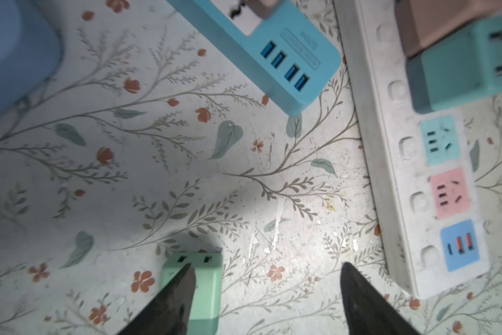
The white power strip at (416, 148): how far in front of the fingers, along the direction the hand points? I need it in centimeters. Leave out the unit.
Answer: 7.8
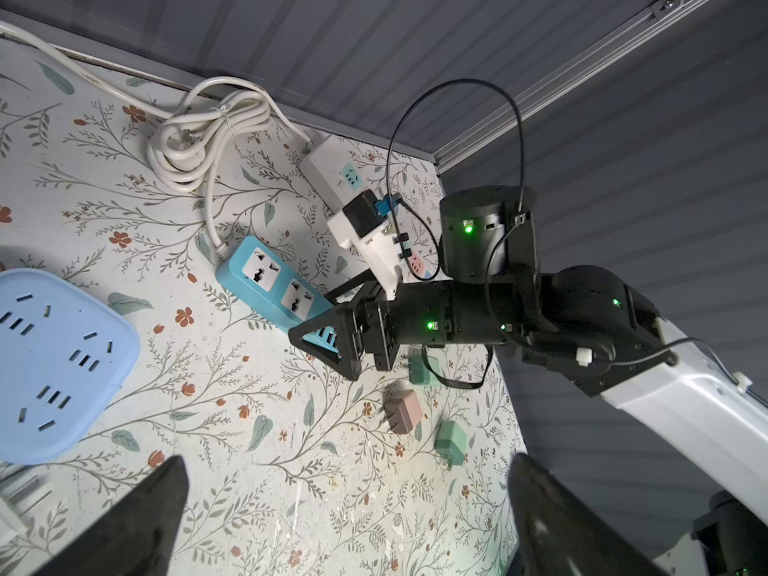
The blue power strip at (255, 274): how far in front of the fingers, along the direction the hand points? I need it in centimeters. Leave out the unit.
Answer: 23.7
